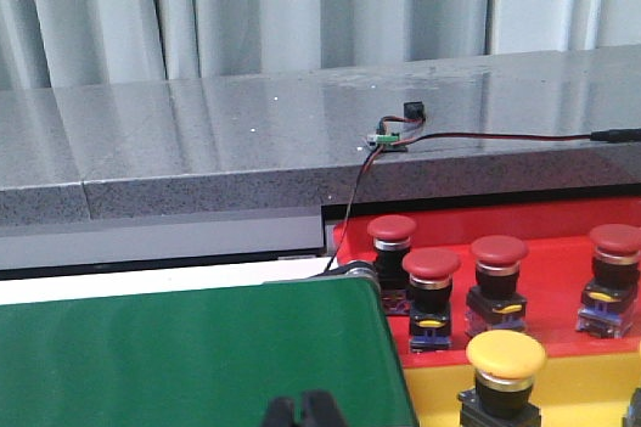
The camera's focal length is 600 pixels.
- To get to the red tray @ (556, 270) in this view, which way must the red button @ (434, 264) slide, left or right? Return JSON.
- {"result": "right"}
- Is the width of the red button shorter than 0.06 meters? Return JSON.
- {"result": true}
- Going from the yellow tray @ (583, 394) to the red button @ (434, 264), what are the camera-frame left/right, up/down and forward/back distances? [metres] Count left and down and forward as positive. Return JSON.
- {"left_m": 0.087, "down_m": -0.081, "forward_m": 0.019}
